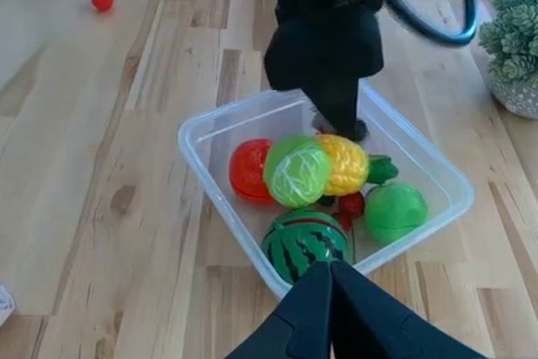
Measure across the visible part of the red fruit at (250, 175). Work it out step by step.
Physical span: about 5.1 cm
Opposite edges: (249, 140), (252, 201)
Span in pixels = sqrt((252 - 249)^2 + (201 - 140)^2) = 61 px
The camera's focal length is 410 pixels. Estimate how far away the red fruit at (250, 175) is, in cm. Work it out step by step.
Depth = focal length * physical span / span in pixels = 410 * 5.1 / 61 = 34.3 cm
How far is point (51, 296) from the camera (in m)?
0.302
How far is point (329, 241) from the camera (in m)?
0.277
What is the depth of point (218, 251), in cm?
33.9
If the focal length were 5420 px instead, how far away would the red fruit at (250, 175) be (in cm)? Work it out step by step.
Depth = focal length * physical span / span in pixels = 5420 * 5.1 / 61 = 453.1 cm
